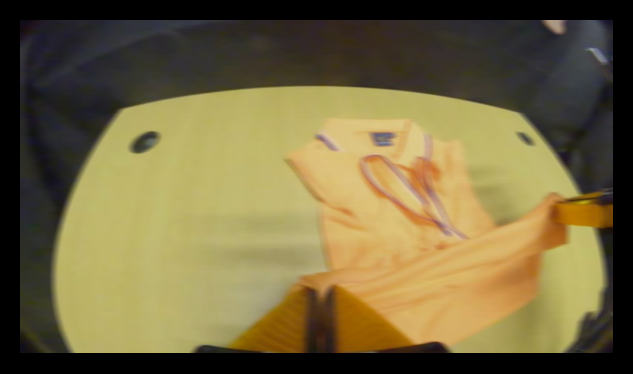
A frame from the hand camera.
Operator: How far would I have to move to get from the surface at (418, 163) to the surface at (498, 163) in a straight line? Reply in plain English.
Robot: Straight line: 8.7 in.
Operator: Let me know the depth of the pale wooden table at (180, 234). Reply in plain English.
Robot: Close to 9.9 in.
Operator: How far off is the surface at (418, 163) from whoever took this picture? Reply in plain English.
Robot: Roughly 12.9 in.
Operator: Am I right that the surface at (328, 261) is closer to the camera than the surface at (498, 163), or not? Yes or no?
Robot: Yes
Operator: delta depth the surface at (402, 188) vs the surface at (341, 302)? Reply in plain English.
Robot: The surface at (402, 188) is farther by 6.9 in.
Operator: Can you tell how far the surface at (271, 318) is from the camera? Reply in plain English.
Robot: Estimated at 3.9 in.
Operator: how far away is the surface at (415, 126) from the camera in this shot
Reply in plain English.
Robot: 15.6 in from the camera.
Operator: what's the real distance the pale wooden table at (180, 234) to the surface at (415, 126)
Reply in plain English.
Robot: Somewhere around 16.9 in.
